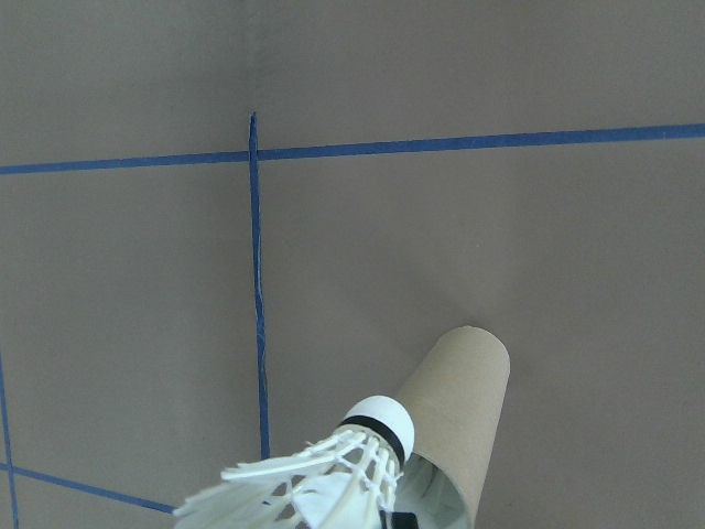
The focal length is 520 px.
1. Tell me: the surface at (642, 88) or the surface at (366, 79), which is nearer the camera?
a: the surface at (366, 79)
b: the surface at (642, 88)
b
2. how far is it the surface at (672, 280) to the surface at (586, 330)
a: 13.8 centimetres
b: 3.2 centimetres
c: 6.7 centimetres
c
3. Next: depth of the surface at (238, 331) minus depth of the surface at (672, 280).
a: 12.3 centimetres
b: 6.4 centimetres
a
